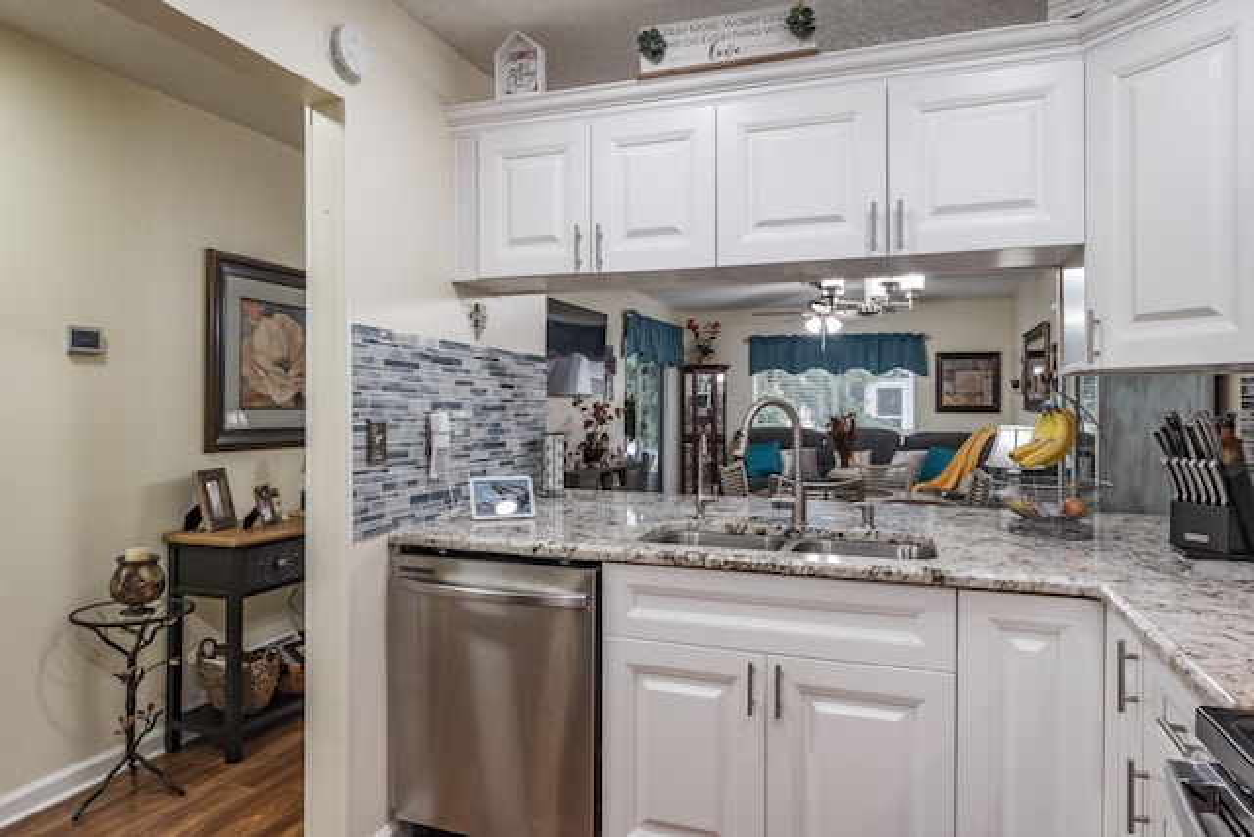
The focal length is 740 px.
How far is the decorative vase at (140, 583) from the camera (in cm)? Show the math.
Opposite edges: (138, 547), (138, 611)
Real size ≈ 20.3 cm
Size in pixels = 611 − 547 = 64 px
Depth = focal length × real size / size in pixels = 740 × 20.3 / 64 = 234.7 cm
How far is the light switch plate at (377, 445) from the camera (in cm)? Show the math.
Opposite edges: (376, 420), (376, 465)
Real size ≈ 12.0 cm
Size in pixels = 465 − 420 = 45 px
Depth = focal length × real size / size in pixels = 740 × 12.0 / 45 = 197.3 cm
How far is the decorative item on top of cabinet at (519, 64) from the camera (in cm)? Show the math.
Opposite edges: (517, 31), (517, 95)
Real size ≈ 19.3 cm
Size in pixels = 95 − 31 = 64 px
Depth = focal length × real size / size in pixels = 740 × 19.3 / 64 = 223.2 cm
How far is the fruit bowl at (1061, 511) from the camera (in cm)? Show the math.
Opposite edges: (999, 499), (1098, 508)
Real size ≈ 25.4 cm
Size in pixels = √((1098 − 999)² + (508 − 499)²) = 99 px
Depth = focal length × real size / size in pixels = 740 × 25.4 / 99 = 189.9 cm
